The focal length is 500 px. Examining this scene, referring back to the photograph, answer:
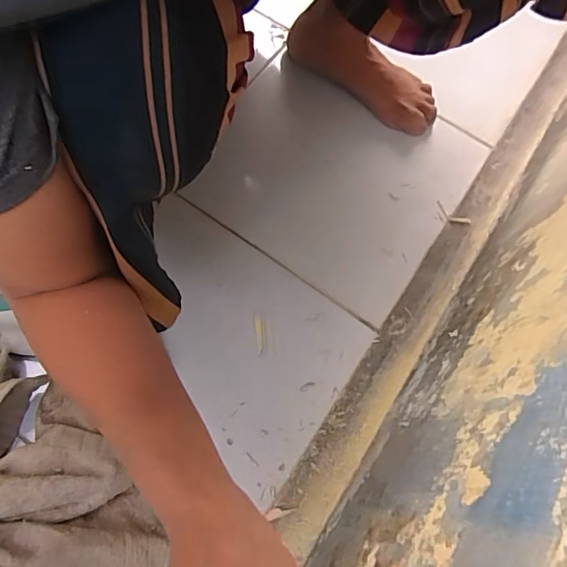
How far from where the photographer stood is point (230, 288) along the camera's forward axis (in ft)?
1.755

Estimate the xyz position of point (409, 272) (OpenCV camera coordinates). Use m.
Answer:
(0.134, -0.013, 0.587)

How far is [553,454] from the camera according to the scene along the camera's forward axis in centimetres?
25.7

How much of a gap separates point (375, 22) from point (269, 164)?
19.2 centimetres

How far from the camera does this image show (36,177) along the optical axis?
21.8 cm

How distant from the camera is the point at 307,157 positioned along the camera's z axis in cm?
63.6

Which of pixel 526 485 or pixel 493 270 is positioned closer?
pixel 526 485

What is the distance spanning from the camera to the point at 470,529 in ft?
0.905

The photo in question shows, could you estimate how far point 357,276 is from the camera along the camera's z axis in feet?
1.889

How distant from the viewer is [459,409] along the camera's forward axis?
380 mm

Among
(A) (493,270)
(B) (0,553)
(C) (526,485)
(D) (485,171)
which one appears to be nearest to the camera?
(C) (526,485)

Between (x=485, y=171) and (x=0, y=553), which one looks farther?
(x=485, y=171)

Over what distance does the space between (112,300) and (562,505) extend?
24.9 cm

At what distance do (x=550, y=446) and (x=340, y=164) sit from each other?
44.3 cm

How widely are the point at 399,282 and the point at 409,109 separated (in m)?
0.219

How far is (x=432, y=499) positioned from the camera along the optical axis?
329mm

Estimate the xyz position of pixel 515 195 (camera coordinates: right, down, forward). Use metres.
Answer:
(0.258, -0.101, 0.619)

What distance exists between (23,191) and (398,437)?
0.364 metres

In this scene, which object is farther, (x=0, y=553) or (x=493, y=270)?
(x=493, y=270)

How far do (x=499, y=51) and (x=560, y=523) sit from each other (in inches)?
26.17

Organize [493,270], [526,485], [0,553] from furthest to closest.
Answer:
[493,270], [0,553], [526,485]

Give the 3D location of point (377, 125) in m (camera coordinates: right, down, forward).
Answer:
(0.112, -0.201, 0.656)

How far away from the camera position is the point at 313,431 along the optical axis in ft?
1.641
